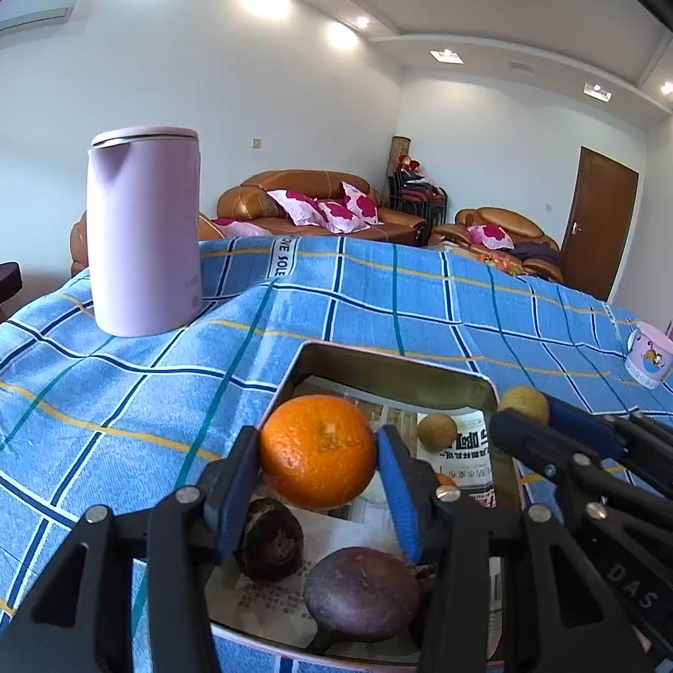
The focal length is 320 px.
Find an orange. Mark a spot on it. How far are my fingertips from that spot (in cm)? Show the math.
Where the fingertips would meet: at (317, 436), depth: about 13.1 cm
Orange: at (317, 453), depth: about 10.2 cm
Forward = object depth - fingertip depth = 10.2 - 13.1 = -2.9 cm
Right of the fingertips: about 0.0 cm
Down from the fingertips: about -0.1 cm
Distance = sqrt(forward^2 + right^2 + down^2) = sqrt((-2.9)^2 + 0.0^2 + (-0.1)^2) = 2.9 cm
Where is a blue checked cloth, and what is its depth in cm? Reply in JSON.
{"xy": [60, 418], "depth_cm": 18.4}
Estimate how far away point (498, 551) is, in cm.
6.1
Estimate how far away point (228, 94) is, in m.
1.782
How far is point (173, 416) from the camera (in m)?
0.211
